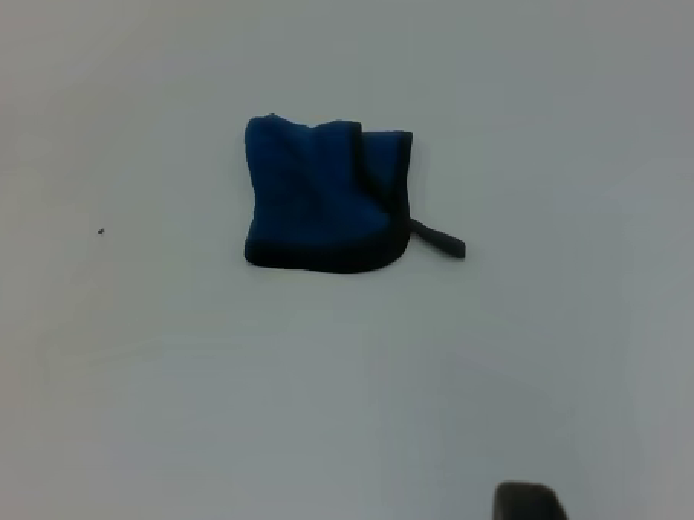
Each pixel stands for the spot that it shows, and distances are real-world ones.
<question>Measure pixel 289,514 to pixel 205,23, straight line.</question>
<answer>0.394 m</answer>
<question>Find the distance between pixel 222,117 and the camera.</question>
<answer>0.648 m</answer>
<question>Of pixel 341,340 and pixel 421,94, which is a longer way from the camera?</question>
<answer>Pixel 421,94</answer>
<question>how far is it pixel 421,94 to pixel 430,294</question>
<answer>0.168 m</answer>
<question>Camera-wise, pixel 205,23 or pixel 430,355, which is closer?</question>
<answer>Pixel 430,355</answer>
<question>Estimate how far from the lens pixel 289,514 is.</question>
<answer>0.474 m</answer>
